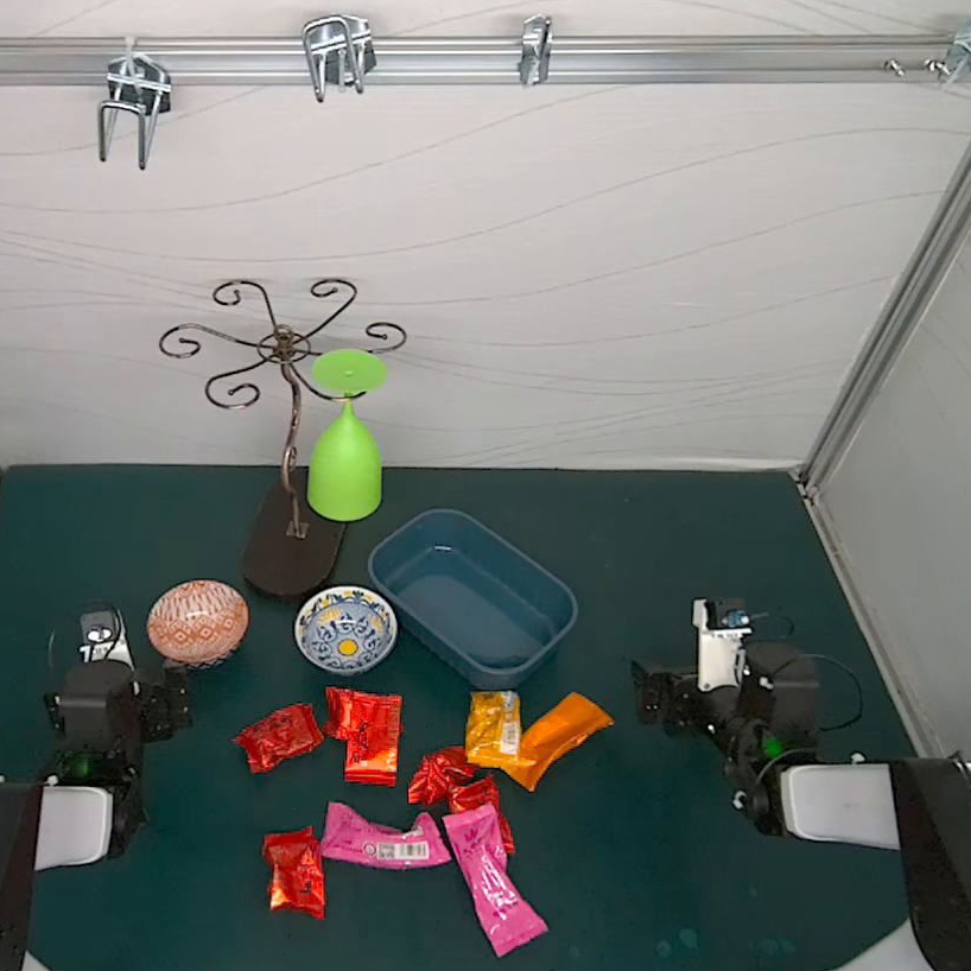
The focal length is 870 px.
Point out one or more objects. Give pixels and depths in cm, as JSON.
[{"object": "green plastic goblet", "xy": [343, 476], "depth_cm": 92.6}, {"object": "dark cup stand with rod", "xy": [291, 552], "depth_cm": 113.8}, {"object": "blue patterned small bowl", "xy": [338, 627], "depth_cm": 106.5}]
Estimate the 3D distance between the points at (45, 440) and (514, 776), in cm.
78.9
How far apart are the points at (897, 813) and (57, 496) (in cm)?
104.3
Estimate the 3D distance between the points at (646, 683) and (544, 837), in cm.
19.1
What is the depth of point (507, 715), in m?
0.960
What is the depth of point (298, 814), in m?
0.918
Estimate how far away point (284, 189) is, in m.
0.947
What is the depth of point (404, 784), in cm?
92.9
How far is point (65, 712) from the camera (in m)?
0.722
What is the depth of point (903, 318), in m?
1.049
